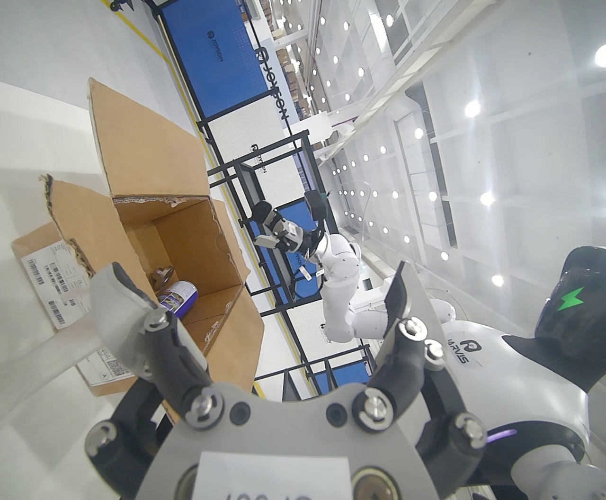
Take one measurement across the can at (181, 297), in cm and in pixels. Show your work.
Actual size ≈ 6.1 cm
Edge pixels: (167, 287), (192, 305)
Apparent size = √((192 - 167)² + (305 - 287)²) = 31 px
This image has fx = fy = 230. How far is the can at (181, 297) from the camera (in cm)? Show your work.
Depth = focal length × actual size / apparent size = 230 × 6.1 / 31 = 45.3 cm
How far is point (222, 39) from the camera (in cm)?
266.7
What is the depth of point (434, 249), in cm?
530.5
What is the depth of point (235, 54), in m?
2.715
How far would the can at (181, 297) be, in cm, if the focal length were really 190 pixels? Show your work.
Depth = focal length × actual size / apparent size = 190 × 6.1 / 31 = 37.4 cm
